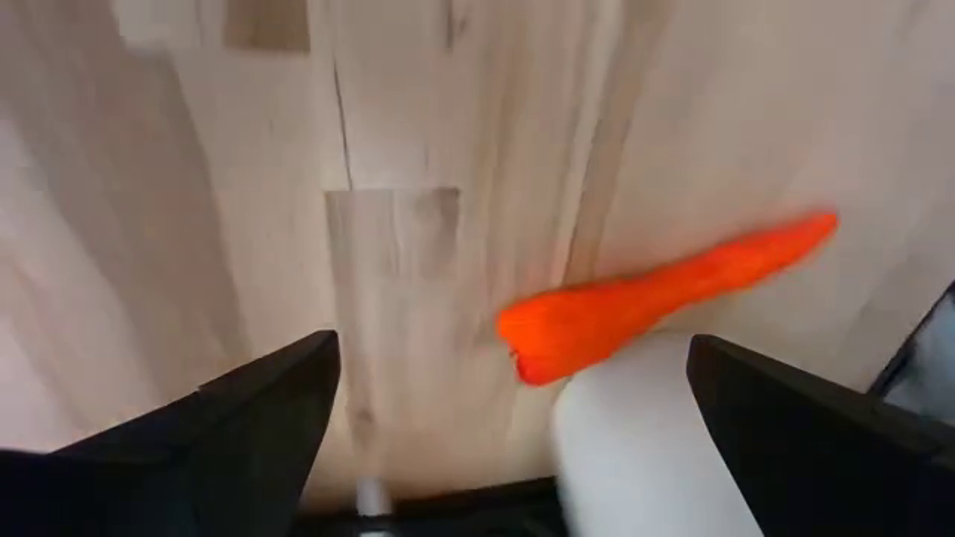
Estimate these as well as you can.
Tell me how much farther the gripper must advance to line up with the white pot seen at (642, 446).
Approx. 5.7 centimeters.
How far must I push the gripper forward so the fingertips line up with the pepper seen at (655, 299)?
Approx. 8.6 centimeters.
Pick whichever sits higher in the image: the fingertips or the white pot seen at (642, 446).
The fingertips.
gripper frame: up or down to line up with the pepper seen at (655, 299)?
Down.
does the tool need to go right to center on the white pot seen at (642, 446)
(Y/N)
Y.
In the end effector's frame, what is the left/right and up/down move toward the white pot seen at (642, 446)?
Right by 5.3 centimeters and down by 7.2 centimeters.
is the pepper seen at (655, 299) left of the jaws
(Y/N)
N.
